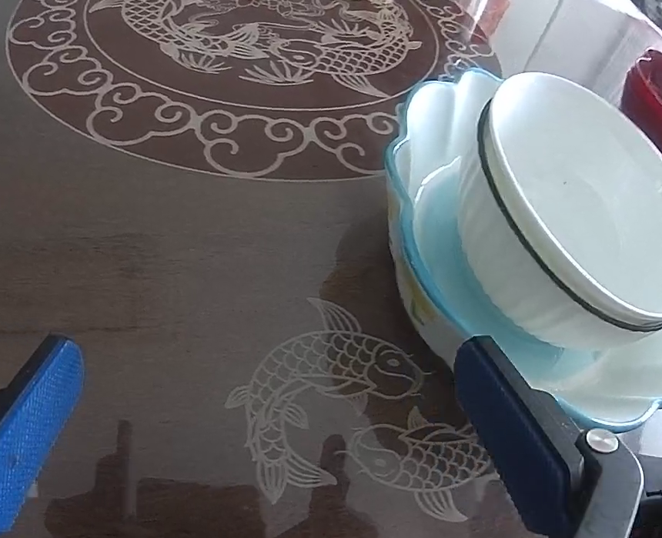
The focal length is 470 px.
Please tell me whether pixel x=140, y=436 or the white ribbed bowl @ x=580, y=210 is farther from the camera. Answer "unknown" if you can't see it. The white ribbed bowl @ x=580, y=210.
